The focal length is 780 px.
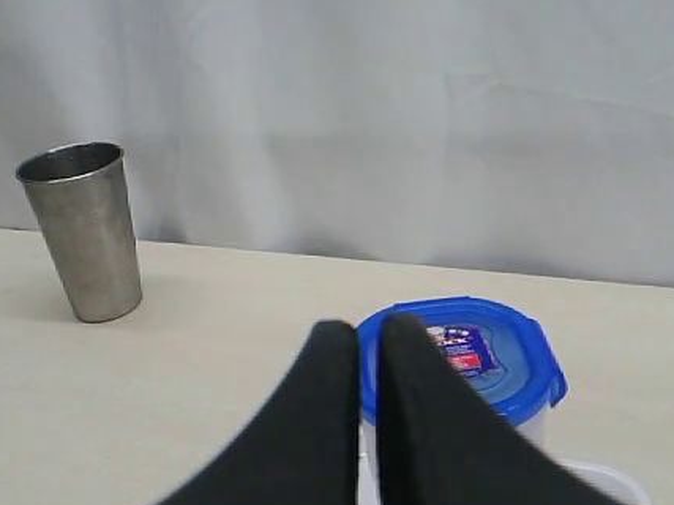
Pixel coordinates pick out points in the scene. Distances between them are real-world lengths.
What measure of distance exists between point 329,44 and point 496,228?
0.22 meters

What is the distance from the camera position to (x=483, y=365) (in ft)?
1.03

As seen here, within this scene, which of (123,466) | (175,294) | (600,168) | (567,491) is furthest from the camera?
(175,294)

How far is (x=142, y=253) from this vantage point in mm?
820

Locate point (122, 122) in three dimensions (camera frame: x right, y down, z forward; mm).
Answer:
(-217, -131, 778)

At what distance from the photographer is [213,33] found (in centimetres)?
69.2

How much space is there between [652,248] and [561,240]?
0.07 metres

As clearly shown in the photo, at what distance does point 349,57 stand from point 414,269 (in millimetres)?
207

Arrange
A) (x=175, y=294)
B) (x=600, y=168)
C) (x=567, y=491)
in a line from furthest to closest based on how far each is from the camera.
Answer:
(x=175, y=294)
(x=600, y=168)
(x=567, y=491)

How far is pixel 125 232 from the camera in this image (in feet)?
2.28

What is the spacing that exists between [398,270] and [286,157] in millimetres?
152

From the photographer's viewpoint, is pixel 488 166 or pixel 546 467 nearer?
pixel 546 467

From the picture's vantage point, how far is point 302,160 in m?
0.73

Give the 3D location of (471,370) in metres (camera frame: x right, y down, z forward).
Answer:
(0.053, 0.046, 0.312)

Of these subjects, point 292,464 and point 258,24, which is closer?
point 292,464

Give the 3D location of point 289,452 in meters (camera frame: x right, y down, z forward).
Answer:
(-0.005, 0.020, 0.078)

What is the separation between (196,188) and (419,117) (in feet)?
0.83

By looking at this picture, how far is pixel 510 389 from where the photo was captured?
0.30m

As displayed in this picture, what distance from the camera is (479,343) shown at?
326 millimetres

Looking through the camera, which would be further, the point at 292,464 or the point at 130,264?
the point at 130,264

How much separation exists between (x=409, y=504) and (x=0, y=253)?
859 mm

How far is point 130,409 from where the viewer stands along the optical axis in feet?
1.94

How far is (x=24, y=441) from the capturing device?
0.57 meters
